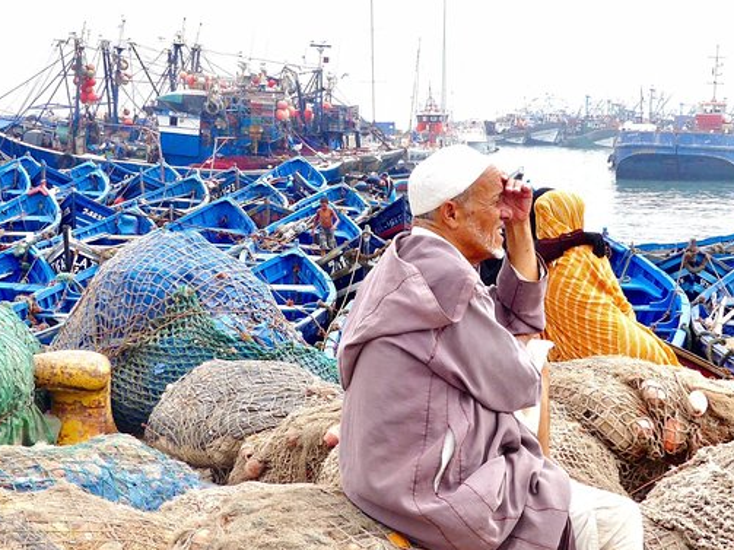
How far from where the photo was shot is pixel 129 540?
2664mm

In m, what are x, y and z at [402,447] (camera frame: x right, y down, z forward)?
(0.07, 0.35, 2.01)

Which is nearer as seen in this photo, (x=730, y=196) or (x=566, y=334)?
(x=566, y=334)

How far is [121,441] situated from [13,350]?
98cm

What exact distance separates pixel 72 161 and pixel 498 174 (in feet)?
92.4

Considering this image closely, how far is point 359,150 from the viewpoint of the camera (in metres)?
33.2

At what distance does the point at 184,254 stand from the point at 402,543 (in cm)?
383

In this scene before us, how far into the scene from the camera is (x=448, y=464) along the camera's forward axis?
200 cm

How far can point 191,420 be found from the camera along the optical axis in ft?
13.7

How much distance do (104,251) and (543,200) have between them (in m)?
8.52

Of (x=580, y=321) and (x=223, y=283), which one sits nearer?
(x=580, y=321)

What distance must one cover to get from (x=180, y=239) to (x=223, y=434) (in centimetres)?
213

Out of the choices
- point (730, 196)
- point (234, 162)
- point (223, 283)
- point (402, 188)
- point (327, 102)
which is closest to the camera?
point (223, 283)

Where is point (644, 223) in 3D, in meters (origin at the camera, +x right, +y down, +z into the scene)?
(10.29, -1.90, 36.88)

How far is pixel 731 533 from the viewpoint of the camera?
262cm

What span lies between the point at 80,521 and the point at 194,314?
275cm

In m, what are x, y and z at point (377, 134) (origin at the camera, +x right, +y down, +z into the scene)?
(0.38, -5.19, 36.55)

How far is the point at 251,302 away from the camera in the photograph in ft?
18.8

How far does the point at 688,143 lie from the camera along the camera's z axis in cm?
5088

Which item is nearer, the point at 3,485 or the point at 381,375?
the point at 381,375

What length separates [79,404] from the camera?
183 inches

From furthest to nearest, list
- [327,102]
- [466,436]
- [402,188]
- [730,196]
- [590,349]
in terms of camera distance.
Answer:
[730,196], [327,102], [402,188], [590,349], [466,436]

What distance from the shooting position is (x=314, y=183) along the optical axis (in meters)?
24.3
